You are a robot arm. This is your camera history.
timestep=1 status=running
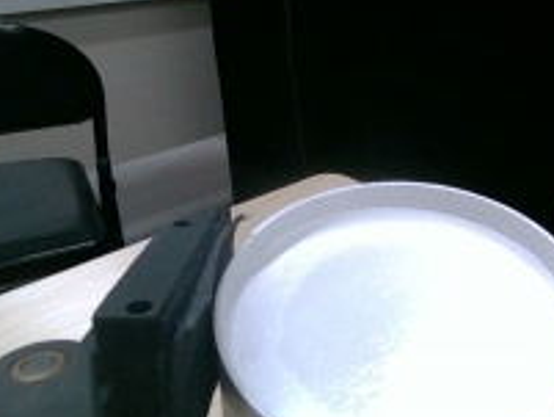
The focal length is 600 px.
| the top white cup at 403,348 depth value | 3.2in |
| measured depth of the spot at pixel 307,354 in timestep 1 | 3.3in |
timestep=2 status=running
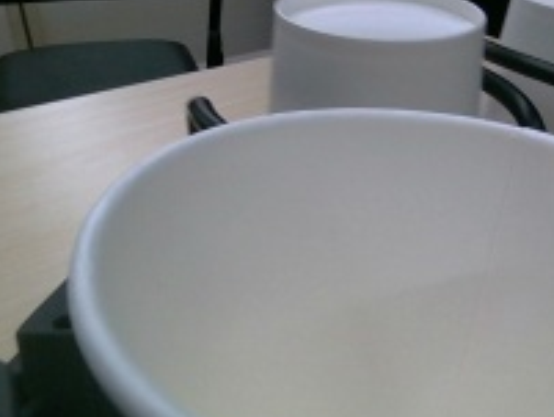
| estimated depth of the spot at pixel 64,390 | 2.7in |
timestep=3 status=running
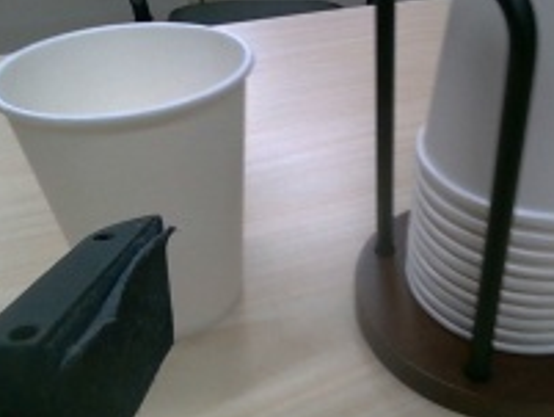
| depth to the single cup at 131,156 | 6.4in |
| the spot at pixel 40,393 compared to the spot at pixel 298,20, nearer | the spot at pixel 40,393 |
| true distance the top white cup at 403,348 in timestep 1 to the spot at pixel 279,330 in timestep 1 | 0.7in |
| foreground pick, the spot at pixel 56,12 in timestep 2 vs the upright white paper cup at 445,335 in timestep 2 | the upright white paper cup at 445,335 in timestep 2 |
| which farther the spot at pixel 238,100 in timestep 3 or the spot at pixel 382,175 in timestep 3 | the spot at pixel 382,175 in timestep 3 |
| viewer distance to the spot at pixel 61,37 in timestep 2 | 60.0in |
